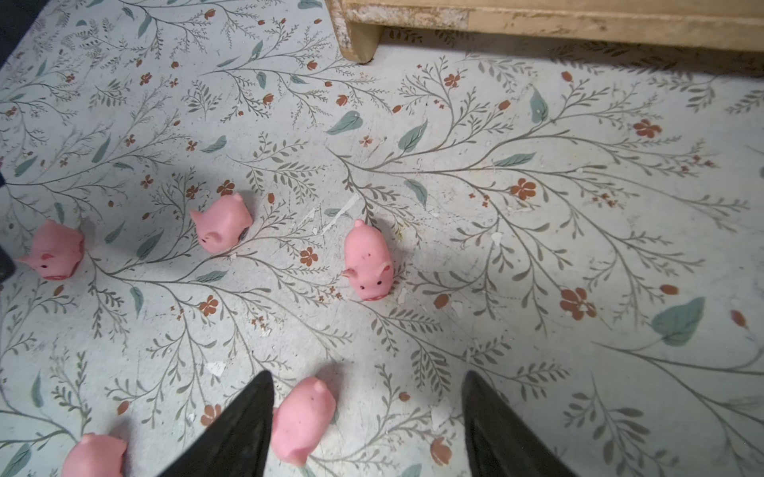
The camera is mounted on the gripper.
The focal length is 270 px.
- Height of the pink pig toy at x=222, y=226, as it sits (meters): 0.03
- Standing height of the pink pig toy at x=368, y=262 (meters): 0.03
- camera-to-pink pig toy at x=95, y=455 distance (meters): 0.18
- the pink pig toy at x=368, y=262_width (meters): 0.03
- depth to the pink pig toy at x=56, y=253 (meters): 0.24
